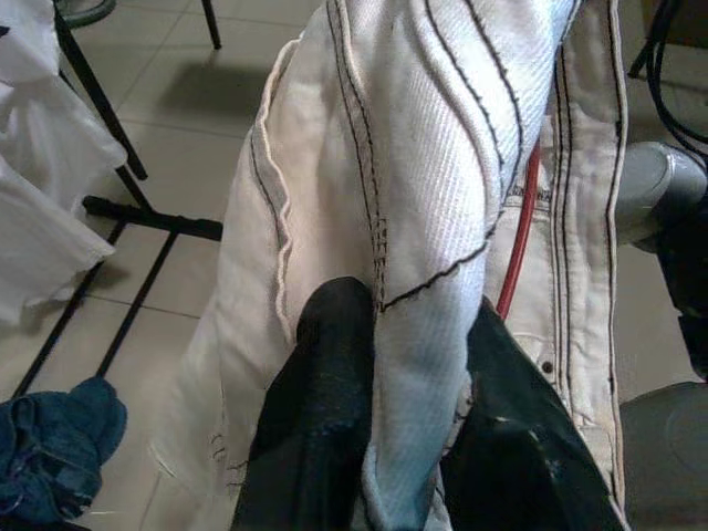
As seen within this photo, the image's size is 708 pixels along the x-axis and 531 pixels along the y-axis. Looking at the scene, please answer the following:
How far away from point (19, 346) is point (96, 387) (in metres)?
0.213

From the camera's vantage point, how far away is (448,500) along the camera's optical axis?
62mm

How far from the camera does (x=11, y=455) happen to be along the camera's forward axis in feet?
2.675

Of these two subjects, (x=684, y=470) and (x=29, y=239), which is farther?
(x=29, y=239)

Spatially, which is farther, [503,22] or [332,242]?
[332,242]

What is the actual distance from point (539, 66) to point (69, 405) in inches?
40.93

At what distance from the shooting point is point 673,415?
29.5cm

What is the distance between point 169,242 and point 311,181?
1039mm

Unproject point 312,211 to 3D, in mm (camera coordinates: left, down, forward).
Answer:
(12, -14, 115)

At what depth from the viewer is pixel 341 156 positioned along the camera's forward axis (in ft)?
0.358

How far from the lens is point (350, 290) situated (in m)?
0.091

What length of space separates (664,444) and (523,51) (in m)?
0.322

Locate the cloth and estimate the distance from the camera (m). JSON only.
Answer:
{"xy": [443, 166], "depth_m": 0.060}

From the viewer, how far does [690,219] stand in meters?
0.312

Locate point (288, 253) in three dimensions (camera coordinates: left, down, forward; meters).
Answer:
(0.018, -0.003, 0.112)

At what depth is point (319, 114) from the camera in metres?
0.121

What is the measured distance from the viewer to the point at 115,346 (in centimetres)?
93.4

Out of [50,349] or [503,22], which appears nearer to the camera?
[503,22]
